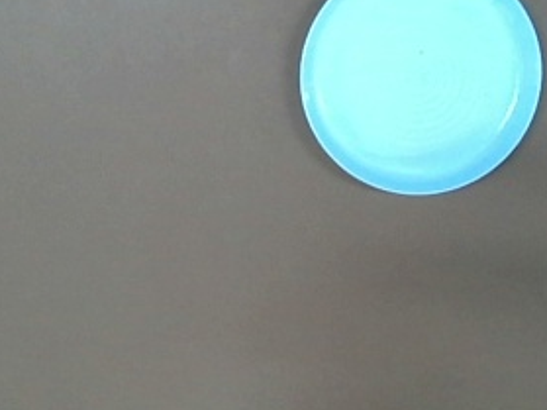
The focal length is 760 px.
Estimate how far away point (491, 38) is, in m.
0.591
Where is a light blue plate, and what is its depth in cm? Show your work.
Position in the image: (420, 59)
Edge pixels: (300, 74), (542, 74)
Span in pixels = 542 - 300 = 242 px
Physical span ≈ 18.6 cm
Distance from the camera = focal length · physical span / span in pixels = 760 · 18.6 / 242 = 58.4 cm
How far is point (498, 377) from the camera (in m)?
0.645
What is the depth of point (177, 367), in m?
0.664
